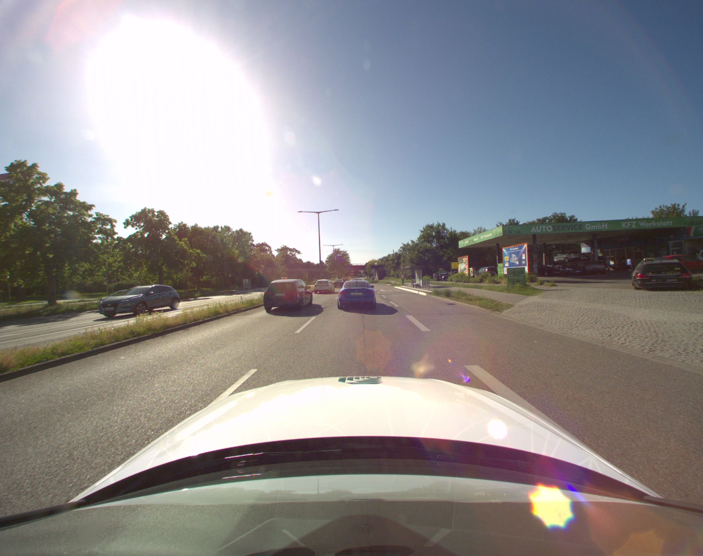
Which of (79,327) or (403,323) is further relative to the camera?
(79,327)

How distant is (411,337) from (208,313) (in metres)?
8.30

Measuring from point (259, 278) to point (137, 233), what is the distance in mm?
37316

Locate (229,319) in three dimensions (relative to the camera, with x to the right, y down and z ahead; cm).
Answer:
(-503, 167, 1045)

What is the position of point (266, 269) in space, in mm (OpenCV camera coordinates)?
(-24311, -1932, 70831)

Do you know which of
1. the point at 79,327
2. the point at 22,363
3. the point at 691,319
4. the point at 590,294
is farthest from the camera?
the point at 590,294

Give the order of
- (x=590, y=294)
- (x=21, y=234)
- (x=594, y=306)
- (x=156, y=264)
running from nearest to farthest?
(x=594, y=306), (x=590, y=294), (x=21, y=234), (x=156, y=264)

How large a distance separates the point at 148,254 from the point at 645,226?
54675mm

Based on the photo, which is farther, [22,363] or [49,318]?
[49,318]

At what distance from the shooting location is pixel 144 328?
7.36m

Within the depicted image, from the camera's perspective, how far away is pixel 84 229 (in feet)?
76.8

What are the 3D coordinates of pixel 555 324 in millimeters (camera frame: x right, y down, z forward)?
(5968, 1413, 7871)

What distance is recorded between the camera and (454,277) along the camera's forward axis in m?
38.8

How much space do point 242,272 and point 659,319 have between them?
199 feet

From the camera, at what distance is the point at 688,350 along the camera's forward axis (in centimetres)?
487

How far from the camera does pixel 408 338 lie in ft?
21.7

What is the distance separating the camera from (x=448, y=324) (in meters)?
8.53

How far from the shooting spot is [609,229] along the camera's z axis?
27.3m

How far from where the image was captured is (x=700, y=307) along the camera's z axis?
7.99 m

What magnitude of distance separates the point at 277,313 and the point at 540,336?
388 inches

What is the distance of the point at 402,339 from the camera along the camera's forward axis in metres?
6.62

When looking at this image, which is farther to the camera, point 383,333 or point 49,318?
point 49,318

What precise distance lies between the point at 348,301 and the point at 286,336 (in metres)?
4.90
